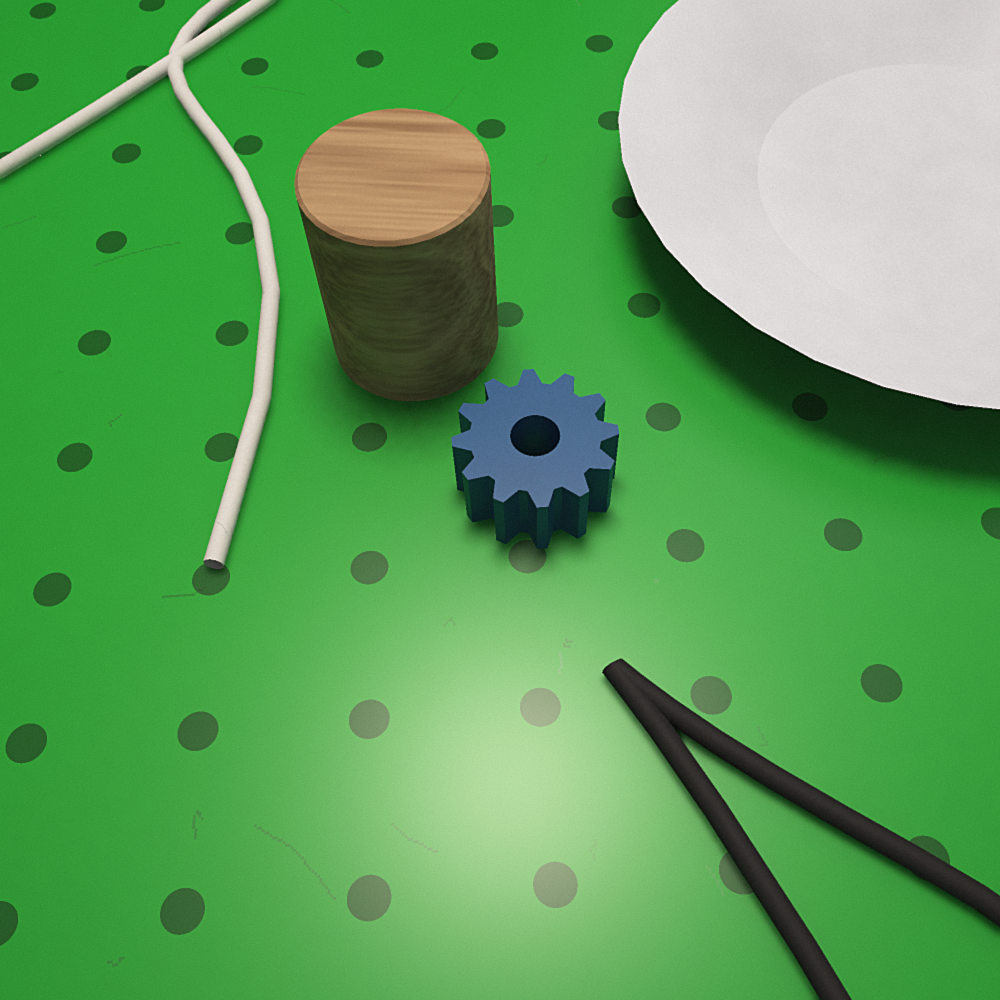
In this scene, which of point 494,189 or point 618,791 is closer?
point 618,791

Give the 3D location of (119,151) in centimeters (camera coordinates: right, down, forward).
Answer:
(-10.5, -9.6, 29.9)

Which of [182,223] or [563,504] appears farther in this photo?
[182,223]

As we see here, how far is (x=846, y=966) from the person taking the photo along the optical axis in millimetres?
186

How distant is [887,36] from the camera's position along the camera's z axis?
0.992 ft

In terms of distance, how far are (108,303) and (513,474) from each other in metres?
0.120

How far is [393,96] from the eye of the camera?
307 millimetres

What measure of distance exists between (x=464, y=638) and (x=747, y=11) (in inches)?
7.58

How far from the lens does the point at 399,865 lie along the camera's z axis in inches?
7.77

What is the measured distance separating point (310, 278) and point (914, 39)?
18.0 centimetres

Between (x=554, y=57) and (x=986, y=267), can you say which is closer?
(x=986, y=267)

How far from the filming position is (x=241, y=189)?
0.932 ft

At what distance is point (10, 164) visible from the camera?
0.293 m

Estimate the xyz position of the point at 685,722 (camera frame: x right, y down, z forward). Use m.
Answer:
(0.035, 0.042, 0.205)

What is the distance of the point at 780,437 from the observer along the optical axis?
0.243 meters

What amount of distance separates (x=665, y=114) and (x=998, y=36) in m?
0.103

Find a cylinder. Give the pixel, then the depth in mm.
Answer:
[403,250], 209 mm

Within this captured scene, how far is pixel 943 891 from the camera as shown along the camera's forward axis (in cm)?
19.2
